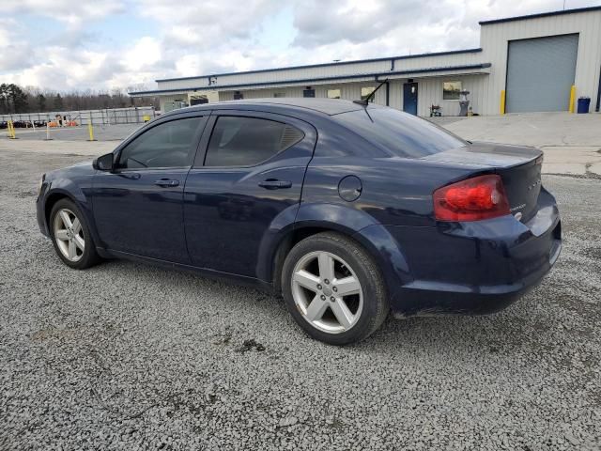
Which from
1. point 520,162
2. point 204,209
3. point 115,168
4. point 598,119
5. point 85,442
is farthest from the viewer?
point 598,119

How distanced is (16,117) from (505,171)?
82.3 m

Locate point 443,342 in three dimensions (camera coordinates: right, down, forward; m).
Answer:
(0.92, 0.75, 3.12)

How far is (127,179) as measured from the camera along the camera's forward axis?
3.98 meters

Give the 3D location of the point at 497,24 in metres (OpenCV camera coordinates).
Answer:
(11.53, -11.75, 28.44)

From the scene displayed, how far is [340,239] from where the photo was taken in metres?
2.91

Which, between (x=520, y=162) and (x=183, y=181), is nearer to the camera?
(x=520, y=162)

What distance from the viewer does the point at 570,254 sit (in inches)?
186

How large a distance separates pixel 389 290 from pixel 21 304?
2.94 metres

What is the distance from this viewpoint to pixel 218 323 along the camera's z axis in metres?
3.46

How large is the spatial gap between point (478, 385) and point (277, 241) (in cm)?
145

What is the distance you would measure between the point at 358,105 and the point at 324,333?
70.0 inches

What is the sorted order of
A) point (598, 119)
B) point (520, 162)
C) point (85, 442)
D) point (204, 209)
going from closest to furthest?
1. point (85, 442)
2. point (520, 162)
3. point (204, 209)
4. point (598, 119)

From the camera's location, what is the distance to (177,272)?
13.7ft

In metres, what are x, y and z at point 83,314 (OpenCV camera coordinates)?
(-1.64, 0.67, 3.66)

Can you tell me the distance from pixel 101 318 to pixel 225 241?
1125mm

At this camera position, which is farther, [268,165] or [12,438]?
[268,165]

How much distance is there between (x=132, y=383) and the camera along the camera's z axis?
271cm

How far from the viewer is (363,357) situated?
9.68 ft

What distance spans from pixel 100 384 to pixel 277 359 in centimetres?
101

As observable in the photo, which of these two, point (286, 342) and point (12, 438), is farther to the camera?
point (286, 342)

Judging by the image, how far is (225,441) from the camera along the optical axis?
224 centimetres

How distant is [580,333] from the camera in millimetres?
3170
